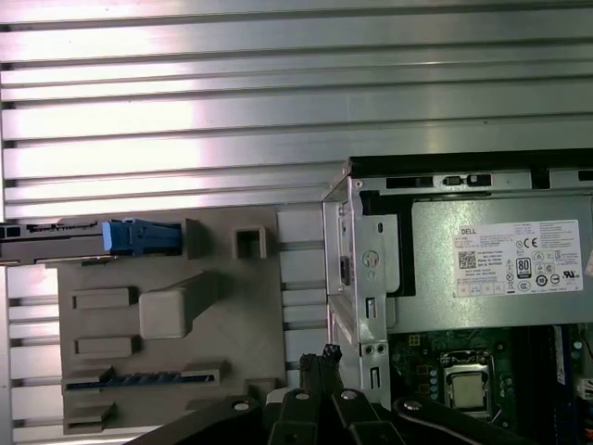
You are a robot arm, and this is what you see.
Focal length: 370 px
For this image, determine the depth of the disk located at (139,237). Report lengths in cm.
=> 23.8
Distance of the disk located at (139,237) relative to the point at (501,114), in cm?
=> 36.7
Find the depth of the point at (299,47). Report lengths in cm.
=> 37.5
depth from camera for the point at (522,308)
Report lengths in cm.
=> 21.4
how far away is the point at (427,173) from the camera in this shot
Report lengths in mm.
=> 205
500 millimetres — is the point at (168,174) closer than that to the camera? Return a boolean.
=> true
